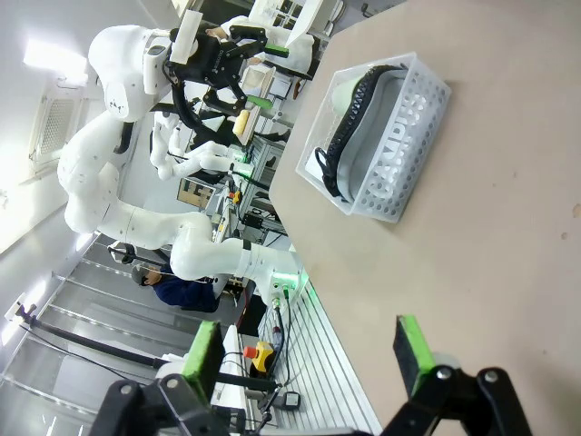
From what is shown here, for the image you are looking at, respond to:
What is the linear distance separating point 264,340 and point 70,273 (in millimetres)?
3363

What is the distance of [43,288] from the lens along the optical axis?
268.7 cm

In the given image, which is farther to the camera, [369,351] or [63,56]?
[63,56]

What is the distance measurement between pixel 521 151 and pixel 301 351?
28.54 inches

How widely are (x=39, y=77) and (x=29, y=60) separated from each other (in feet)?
0.66

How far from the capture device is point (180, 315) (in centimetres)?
364.5

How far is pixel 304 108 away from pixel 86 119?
2.61 m

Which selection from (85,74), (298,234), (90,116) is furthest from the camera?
(90,116)

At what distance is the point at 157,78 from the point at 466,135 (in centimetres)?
42.2

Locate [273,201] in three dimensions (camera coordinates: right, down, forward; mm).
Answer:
(-51, -71, 1012)

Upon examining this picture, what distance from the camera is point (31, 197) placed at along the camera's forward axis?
6.717 ft

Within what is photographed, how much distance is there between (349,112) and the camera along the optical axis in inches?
15.72

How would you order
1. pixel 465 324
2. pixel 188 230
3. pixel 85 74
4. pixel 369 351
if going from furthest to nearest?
pixel 85 74 > pixel 188 230 > pixel 369 351 > pixel 465 324

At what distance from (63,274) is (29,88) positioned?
92.44 inches

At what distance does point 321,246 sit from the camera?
601 millimetres

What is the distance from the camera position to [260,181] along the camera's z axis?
210.8 cm

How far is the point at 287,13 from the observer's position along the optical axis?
3.48 meters

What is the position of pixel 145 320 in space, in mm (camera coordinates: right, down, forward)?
(-1652, 1098, 3387)

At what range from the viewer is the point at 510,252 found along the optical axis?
23.5cm

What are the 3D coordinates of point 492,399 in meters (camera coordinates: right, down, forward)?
(0.068, 0.059, 0.083)

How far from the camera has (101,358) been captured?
272.4 centimetres

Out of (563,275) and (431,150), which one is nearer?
(563,275)

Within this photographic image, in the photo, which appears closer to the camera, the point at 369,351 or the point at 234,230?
the point at 369,351
